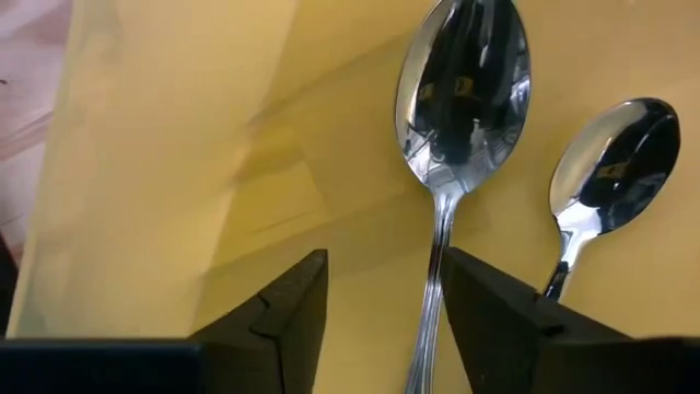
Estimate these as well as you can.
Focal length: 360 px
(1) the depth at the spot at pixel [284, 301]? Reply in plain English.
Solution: The spot at pixel [284, 301] sits about 7.0 cm away.
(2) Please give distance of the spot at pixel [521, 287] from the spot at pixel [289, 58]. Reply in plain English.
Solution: About 10.1 cm, straight-line.
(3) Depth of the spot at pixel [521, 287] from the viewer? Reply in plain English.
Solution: Around 7.7 cm.
